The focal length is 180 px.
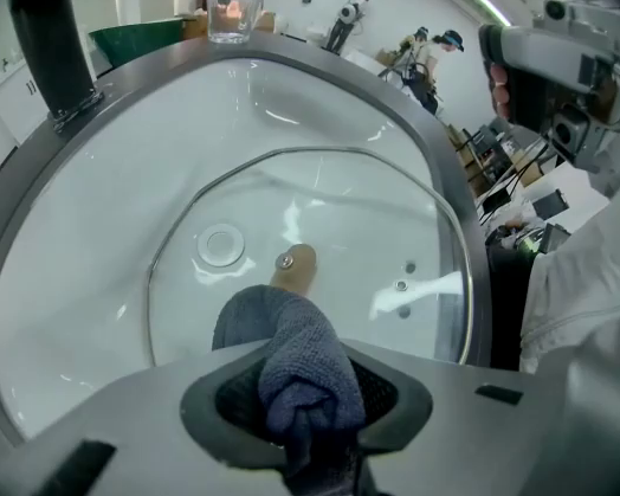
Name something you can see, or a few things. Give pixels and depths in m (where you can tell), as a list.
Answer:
- lid (396, 234)
- knob (295, 263): 0.178 m
- dark blue-grey cloth (299, 365)

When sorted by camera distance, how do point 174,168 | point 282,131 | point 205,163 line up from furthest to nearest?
point 282,131 > point 205,163 > point 174,168

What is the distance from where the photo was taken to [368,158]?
19.9cm

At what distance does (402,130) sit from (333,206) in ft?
0.499

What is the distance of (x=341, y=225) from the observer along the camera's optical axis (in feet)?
0.782

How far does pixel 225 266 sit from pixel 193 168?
12.8 centimetres

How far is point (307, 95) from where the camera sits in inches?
8.21

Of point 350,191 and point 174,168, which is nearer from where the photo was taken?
point 174,168

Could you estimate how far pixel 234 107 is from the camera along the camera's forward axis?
198 millimetres

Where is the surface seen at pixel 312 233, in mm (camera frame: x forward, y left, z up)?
(239, -4, 19)

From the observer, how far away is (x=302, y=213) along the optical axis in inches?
9.74

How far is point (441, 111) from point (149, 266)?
17.618 ft

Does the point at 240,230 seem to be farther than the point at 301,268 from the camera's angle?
Yes

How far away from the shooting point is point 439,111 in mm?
3054

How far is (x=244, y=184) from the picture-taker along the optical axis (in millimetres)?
235

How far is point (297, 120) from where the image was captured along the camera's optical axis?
0.236 m

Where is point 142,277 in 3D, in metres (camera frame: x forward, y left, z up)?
(0.137, 0.168, -0.029)

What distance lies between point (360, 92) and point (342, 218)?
18.2 cm
